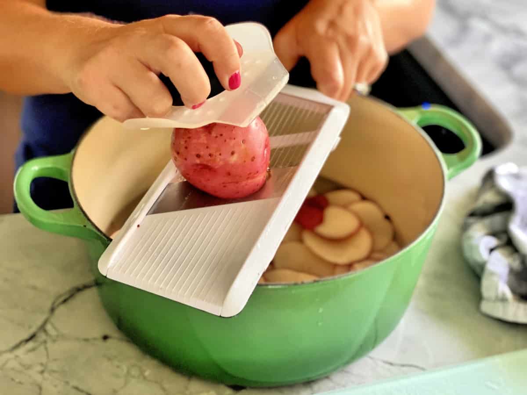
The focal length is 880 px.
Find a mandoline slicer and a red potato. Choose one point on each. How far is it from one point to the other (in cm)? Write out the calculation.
Mandoline slicer: at (223, 229), depth ~ 61.6 cm
Red potato: at (223, 158), depth ~ 63.4 cm
Offset in the image plane ~ 5.1 cm
Depth offset = 63.4 - 61.6 = 1.8 cm
Straight-line distance = sqrt(offset in the image plane**2 + depth offset**2) = sqrt(5.1**2 + 1.8**2) = 5.4 cm
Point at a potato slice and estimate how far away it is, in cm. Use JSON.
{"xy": [340, 246], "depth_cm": 79.9}
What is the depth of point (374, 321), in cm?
66.8
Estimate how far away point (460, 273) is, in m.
0.793
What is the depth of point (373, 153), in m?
0.850
